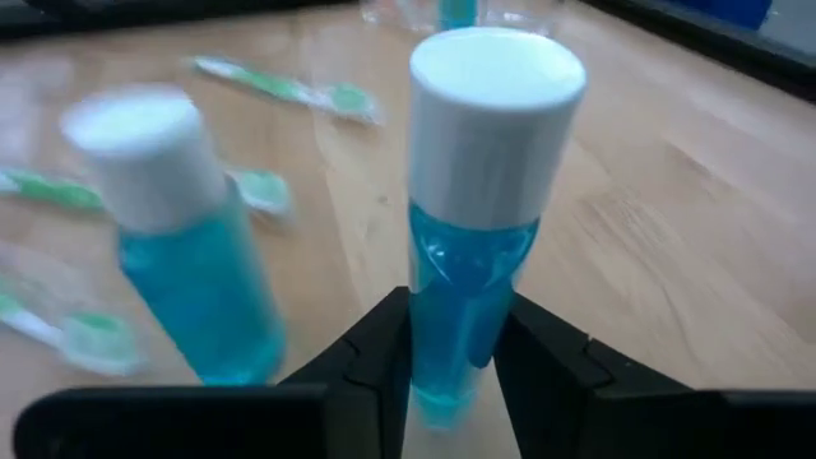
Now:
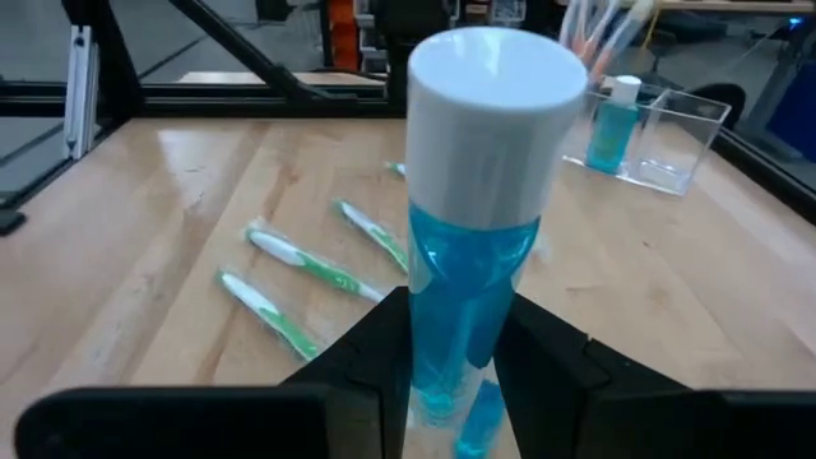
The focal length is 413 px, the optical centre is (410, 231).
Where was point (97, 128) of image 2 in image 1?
out of view
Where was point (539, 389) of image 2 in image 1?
on the gripper
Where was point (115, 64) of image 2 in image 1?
out of view
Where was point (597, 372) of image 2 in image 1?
on the gripper
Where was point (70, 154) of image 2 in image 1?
out of view
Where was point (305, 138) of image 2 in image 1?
[78, 56]
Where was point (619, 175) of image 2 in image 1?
hidden
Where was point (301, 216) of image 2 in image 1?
[45, 137]
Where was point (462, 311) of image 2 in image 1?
on the gripper
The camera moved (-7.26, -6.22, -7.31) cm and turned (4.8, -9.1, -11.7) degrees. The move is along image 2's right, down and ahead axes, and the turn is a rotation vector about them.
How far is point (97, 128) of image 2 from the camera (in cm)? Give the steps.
In image 1: out of view, so can't triangulate
Depth by eye ≈ 46.9 cm
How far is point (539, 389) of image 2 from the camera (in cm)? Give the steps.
In image 1: it moves with the camera, so can't triangulate
Depth by eye ≈ 7.3 cm
